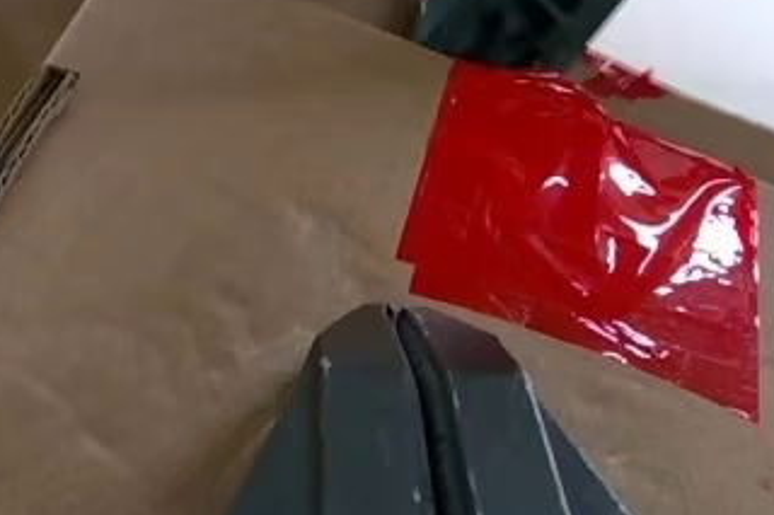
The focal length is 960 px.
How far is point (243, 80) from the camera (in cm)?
12.3
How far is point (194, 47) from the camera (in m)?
0.125
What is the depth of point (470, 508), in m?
0.065
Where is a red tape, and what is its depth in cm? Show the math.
Pixel: (564, 223)
Endpoints: (424, 161), (759, 286)
Apparent span = √((759 − 424)² + (286 − 161)²) = 358 px
Actual span ≈ 4.7 cm
Depth = focal length × actual span ÷ apparent span = 960 × 4.7 ÷ 358 = 12.6 cm
